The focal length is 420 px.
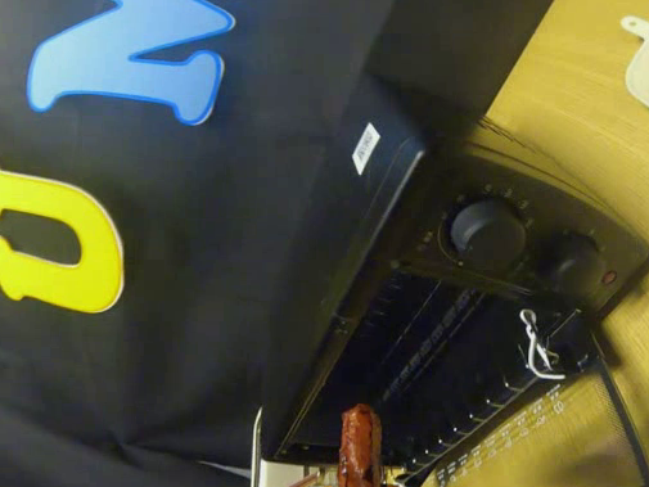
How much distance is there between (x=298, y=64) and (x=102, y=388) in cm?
81.7

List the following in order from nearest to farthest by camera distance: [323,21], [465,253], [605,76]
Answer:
[465,253] → [605,76] → [323,21]

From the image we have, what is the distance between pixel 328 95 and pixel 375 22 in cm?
11.9

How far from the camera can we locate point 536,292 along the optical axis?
0.728 feet

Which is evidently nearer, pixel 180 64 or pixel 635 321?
pixel 635 321

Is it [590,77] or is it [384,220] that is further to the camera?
[590,77]

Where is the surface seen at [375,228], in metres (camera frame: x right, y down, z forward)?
(0.024, -0.009, 0.197)

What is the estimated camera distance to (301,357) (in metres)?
0.291

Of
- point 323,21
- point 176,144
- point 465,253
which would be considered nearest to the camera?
point 465,253

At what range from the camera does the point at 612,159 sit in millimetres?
267

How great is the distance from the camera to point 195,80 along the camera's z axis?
0.466m

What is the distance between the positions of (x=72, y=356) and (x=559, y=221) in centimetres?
89.3

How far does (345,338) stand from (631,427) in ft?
0.602

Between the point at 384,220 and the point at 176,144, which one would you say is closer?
the point at 384,220

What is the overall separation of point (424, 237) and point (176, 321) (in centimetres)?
58.5

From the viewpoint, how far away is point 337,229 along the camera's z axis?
0.872 feet

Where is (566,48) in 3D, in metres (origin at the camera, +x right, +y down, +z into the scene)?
(0.241, -0.251, 0.335)

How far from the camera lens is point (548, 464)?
0.224 metres

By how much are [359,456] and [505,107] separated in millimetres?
473

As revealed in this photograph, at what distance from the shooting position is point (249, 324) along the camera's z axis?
0.671 meters

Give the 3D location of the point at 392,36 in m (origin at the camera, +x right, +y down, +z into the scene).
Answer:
(0.071, -0.275, 0.416)

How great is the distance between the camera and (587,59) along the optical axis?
0.301 meters

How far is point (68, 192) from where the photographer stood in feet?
1.721
